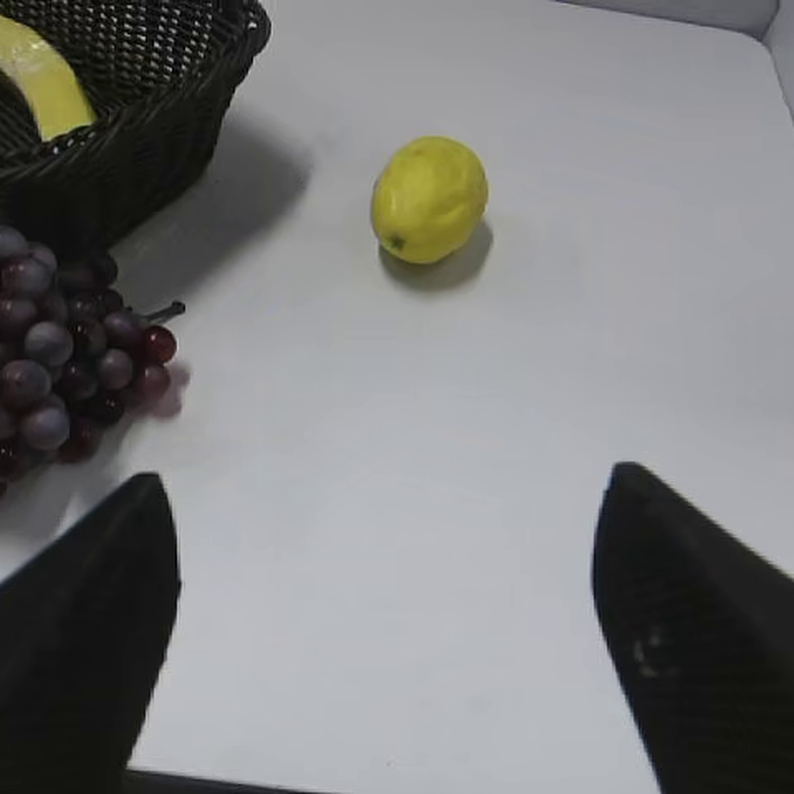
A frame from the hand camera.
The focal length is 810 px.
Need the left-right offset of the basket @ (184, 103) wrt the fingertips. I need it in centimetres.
left: 9.1cm
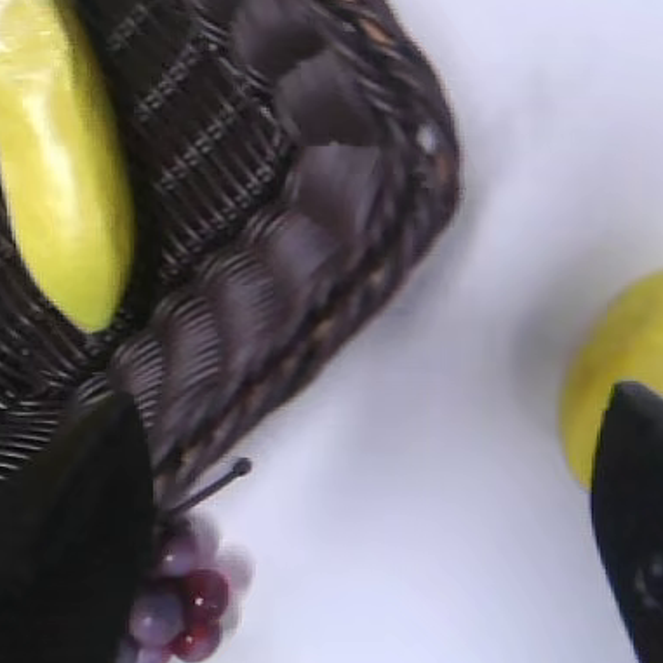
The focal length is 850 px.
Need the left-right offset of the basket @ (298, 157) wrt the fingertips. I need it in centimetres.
left: 2.2cm
